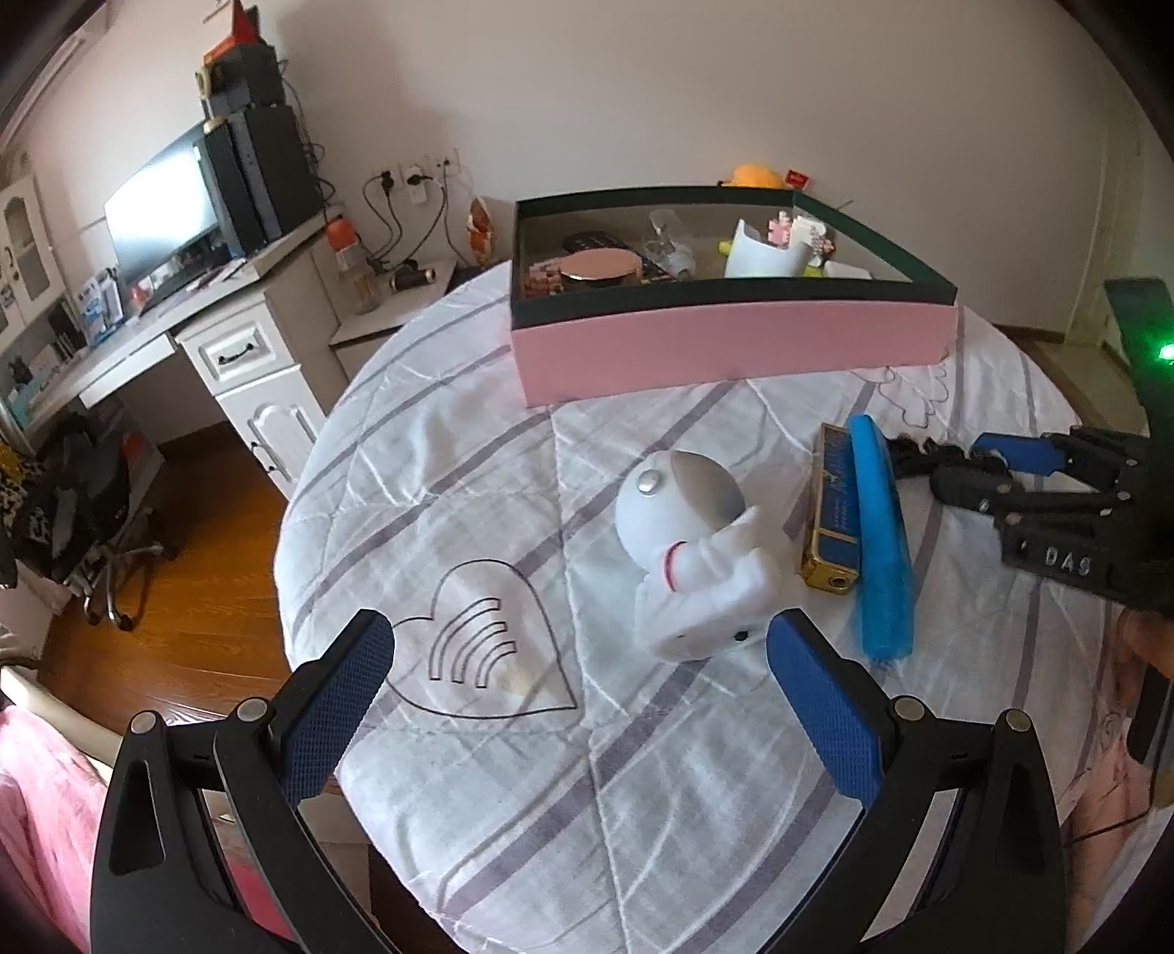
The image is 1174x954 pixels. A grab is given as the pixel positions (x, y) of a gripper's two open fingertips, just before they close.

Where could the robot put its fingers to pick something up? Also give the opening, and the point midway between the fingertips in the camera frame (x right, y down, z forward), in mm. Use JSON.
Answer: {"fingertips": [[779, 516], [917, 539]], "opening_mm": 63, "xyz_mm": [107, 18, 152]}

